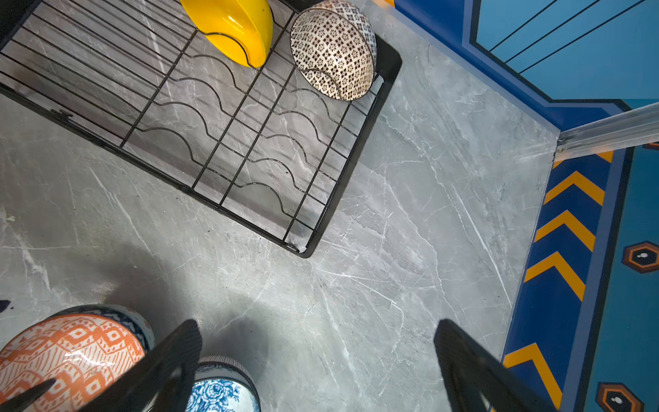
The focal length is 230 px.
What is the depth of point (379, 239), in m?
0.360
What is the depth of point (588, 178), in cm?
44.7
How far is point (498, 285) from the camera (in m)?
0.404
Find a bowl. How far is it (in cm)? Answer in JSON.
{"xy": [333, 36], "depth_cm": 24.9}
